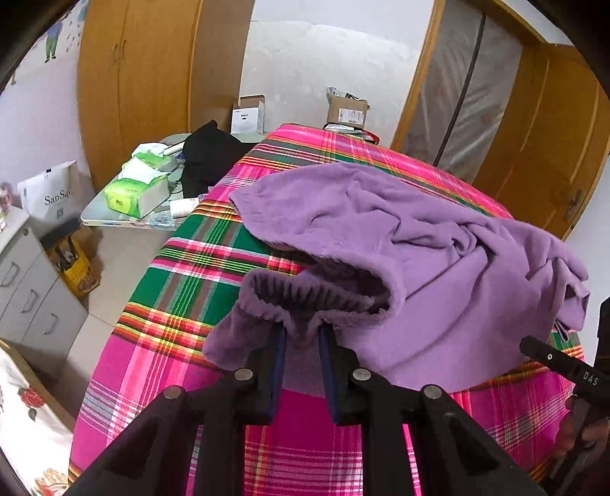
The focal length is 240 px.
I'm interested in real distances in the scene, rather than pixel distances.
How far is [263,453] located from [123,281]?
114.1 cm

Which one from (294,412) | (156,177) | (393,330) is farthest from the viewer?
(156,177)

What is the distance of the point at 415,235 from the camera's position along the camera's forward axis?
215 millimetres

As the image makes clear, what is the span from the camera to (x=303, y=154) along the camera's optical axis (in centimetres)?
37.5

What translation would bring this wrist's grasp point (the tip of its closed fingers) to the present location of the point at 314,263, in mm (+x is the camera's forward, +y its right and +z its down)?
(72, 10, -39)

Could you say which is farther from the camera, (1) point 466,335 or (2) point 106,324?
(2) point 106,324

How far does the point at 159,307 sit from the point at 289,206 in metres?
0.147

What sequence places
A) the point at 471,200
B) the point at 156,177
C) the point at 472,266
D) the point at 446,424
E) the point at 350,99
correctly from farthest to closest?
the point at 350,99 → the point at 471,200 → the point at 156,177 → the point at 472,266 → the point at 446,424

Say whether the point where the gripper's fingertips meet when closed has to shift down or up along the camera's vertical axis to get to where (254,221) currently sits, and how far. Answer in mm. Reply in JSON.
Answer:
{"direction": "up", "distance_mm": 75}

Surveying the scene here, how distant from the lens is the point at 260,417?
0.063 metres

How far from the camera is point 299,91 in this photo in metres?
1.029

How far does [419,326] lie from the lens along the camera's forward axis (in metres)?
0.166

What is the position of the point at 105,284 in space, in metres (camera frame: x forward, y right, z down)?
(0.836, -0.952, 0.079)

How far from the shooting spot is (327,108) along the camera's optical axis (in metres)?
1.084

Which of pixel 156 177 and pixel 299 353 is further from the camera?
pixel 156 177

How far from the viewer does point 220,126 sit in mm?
1016

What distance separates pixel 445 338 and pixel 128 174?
0.585m

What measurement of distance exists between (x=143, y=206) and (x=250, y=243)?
317 mm

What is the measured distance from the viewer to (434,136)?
1.276 meters

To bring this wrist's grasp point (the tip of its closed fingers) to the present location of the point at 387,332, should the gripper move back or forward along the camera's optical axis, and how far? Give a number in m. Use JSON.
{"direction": "forward", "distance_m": 0.026}

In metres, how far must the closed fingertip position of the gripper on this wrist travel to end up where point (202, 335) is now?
0.069

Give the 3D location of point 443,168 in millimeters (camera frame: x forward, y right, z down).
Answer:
(1439, 1065, -759)

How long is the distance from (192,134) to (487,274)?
0.660 metres

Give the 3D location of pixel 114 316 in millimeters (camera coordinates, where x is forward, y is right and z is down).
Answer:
(759, -818, 206)

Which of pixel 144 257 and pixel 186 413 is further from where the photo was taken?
pixel 144 257

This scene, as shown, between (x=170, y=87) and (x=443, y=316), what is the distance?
105.7 cm

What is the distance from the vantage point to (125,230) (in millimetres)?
1092
